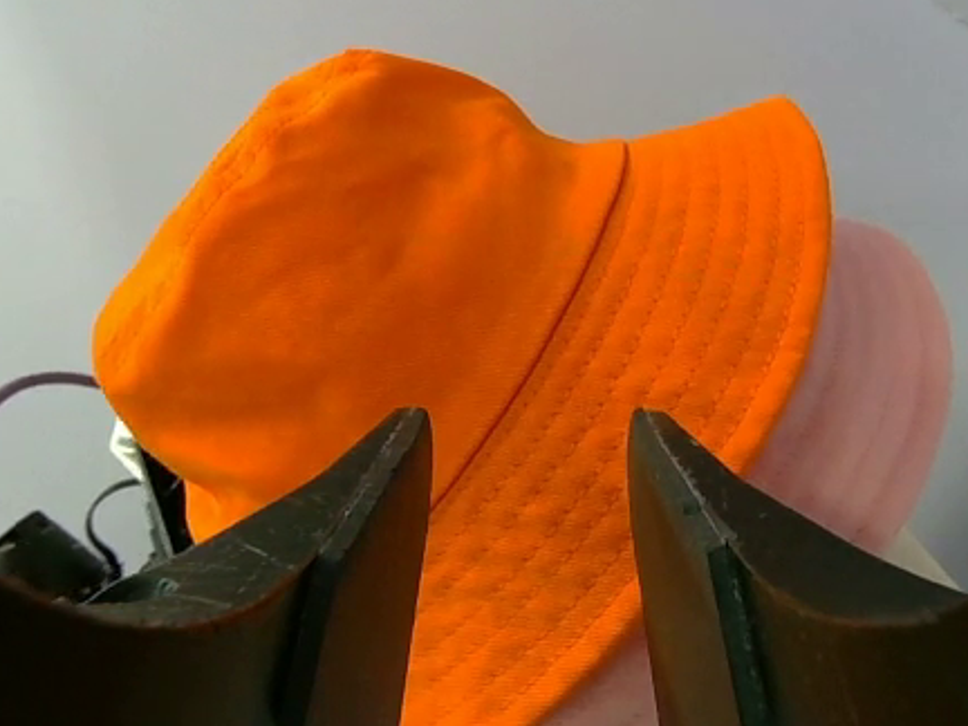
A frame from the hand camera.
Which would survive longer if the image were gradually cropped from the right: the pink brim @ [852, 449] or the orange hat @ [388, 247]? the orange hat
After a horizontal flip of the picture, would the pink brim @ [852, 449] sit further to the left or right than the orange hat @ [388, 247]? left
